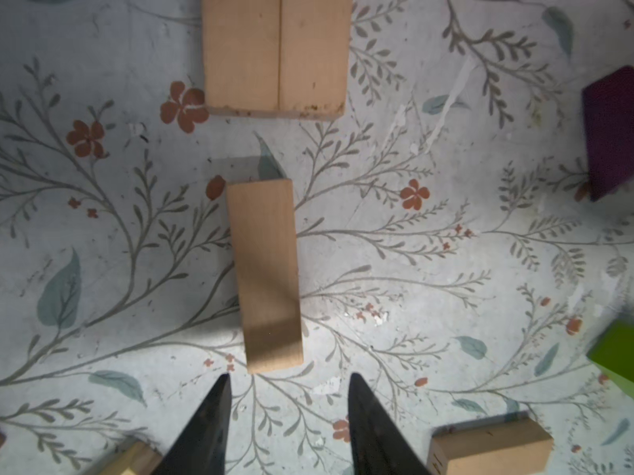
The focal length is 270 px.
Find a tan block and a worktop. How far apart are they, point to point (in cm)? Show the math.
Tan block: at (264, 275), depth ≈ 10.6 cm
Worktop: at (73, 185), depth ≈ 9.9 cm
Difference in the image plane ≈ 7.7 cm
Depth difference = 10.6 − 9.9 = 0.7 cm
Total distance = √(difference in the image plane² + depth difference²) = √(7.7² + 0.7²) = 7.7 cm
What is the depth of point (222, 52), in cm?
8.6
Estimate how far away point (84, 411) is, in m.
0.118
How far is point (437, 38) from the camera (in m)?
0.113
